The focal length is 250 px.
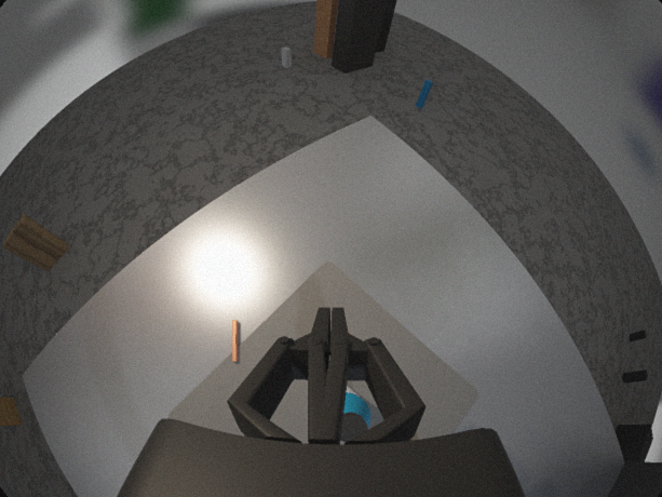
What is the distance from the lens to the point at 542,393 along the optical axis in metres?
0.336

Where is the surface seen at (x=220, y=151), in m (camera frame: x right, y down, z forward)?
(-0.736, -0.644, 1.509)

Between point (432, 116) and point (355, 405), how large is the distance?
223.6cm

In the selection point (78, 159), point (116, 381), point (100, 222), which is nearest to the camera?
point (116, 381)

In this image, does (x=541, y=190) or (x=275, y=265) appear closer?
(x=275, y=265)

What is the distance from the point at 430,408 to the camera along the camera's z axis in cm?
32.8

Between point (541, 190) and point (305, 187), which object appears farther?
point (541, 190)

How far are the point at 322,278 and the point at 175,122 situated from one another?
2033 mm

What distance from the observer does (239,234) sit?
0.415 meters

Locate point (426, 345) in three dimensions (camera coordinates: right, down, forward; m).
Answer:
(0.152, 0.155, 0.370)

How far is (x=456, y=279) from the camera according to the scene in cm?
41.8

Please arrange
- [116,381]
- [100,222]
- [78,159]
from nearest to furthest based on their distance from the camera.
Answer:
[116,381], [100,222], [78,159]

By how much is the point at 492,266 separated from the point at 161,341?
617 millimetres

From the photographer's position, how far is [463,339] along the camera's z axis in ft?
1.235

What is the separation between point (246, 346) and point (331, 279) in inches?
6.57

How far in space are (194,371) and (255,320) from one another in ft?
0.431

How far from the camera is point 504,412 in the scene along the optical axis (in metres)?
0.325

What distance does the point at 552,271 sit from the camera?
54.68 inches

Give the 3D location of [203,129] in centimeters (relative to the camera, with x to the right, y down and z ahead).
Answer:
(-94.9, -88.5, 158.9)

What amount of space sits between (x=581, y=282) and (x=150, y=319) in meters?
2.621

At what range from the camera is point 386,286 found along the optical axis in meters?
0.403

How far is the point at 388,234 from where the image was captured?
43.9cm
